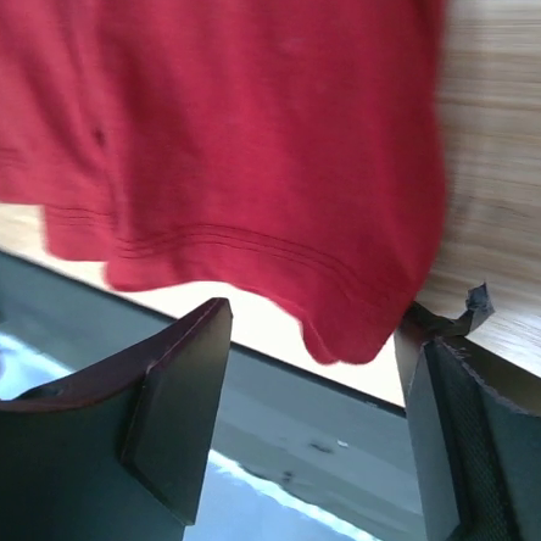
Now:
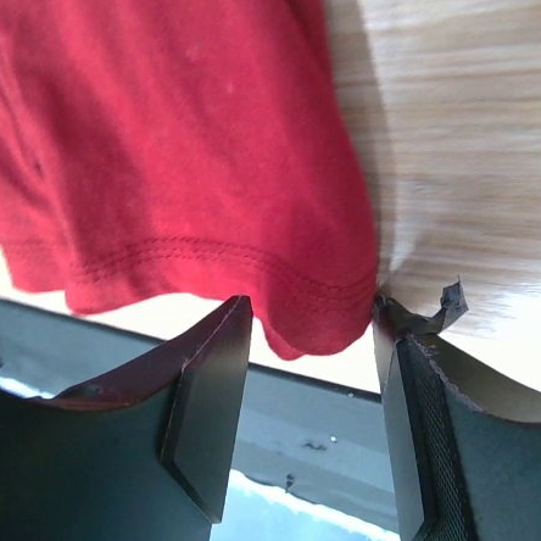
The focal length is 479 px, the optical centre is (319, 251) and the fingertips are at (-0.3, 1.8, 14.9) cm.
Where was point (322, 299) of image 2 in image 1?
[376, 308]
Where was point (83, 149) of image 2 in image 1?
[150, 124]
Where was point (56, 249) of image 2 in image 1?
[99, 219]
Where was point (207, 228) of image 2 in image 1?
[264, 221]
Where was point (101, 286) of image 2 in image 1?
[145, 265]
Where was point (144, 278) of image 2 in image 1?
[187, 262]
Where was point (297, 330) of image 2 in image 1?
[341, 335]
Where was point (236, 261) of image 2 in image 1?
[288, 257]
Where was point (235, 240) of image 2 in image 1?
[292, 237]
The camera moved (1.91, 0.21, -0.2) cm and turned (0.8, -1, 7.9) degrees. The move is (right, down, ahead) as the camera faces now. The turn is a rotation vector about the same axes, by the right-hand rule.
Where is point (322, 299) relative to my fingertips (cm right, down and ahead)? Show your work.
In image 1: (376, 308)
Lens distortion: small
Corrected for the turn = (376, 308) rotated by (-0.8, 1, -7.9) degrees = (392, 306)
Parallax in x = 392 - 322 = 70 px
Pixels from centre = 392 - 319 = 73 px
Depth = (focal length * move right - pixels from centre * move ahead) / parallax = (479 * 1.91 - 73 * (-0.2)) / 70 = (914.89 - (-14.6)) / 70 = 929.49 / 70 = 13.3 cm
Right of the camera = (x - centre x) * depth / focal length = (322 - 319) * 13.3 / 479 = 0.1 cm
Down from the camera = (y - centre y) * depth / focal length = (299 - 251) * 13.3 / 479 = 1.3 cm
Offset = (right, down, depth) - fingertips = (0.1, 1.3, 13.3) - (-0.3, 1.8, 14.9) = (0.4, -0.5, -1.6) cm
Between the fingers? maybe
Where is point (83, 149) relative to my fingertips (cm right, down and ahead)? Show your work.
In image 1: (150, 124)
Lens distortion: small
Corrected for the turn = (150, 124) rotated by (-0.8, 1, -7.9) degrees = (145, 155)
Parallax in x = 145 - 83 = 62 px
Pixels from centre = 145 - 319 = -174 px
Depth = (focal length * move right - pixels from centre * move ahead) / parallax = (479 * 1.91 - (-174) * (-0.2)) / 62 = (914.89 - 34.8) / 62 = 880.09 / 62 = 14.2 cm
Right of the camera = (x - centre x) * depth / focal length = (83 - 319) * 14.2 / 479 = -7.0 cm
Down from the camera = (y - centre y) * depth / focal length = (149 - 251) * 14.2 / 479 = -3.0 cm
Offset = (right, down, depth) - fingertips = (-7.0, -3.0, 14.2) - (-0.3, 1.8, 14.9) = (-6.7, -4.8, -0.7) cm
Between the fingers? no
